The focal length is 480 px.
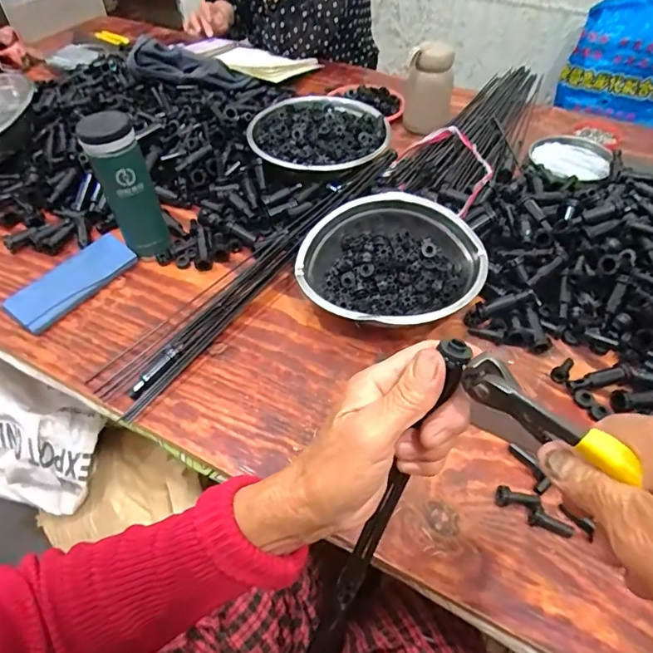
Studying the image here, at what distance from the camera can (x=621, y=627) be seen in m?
0.38

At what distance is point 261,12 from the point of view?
1100mm

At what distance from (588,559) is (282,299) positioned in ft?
1.38

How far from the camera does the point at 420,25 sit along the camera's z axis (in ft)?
5.54

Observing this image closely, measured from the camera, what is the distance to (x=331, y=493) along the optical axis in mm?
251

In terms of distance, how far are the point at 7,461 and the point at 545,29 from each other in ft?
6.21

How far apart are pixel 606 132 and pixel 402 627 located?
869 millimetres

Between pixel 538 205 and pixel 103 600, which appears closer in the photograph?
pixel 103 600

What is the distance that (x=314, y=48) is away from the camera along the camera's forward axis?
3.521 feet

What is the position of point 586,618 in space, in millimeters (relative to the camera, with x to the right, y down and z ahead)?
(208, 234, 382)

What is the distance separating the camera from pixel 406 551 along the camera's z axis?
413 mm

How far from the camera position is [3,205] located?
2.528 ft

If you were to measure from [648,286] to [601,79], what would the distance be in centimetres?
115.8

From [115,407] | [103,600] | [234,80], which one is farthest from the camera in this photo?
[234,80]

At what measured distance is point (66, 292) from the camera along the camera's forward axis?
1.989 ft

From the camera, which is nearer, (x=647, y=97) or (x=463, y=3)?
(x=647, y=97)

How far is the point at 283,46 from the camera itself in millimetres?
1069

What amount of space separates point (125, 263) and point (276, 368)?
0.28m

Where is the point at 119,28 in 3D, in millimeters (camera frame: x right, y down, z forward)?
(-583, -837, 1336)

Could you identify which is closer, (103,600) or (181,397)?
(103,600)

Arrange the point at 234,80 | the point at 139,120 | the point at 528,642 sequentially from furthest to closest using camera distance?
the point at 234,80 > the point at 139,120 > the point at 528,642

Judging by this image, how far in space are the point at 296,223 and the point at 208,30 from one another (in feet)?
2.56

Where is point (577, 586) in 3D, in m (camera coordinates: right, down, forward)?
(0.206, 0.213, 0.390)
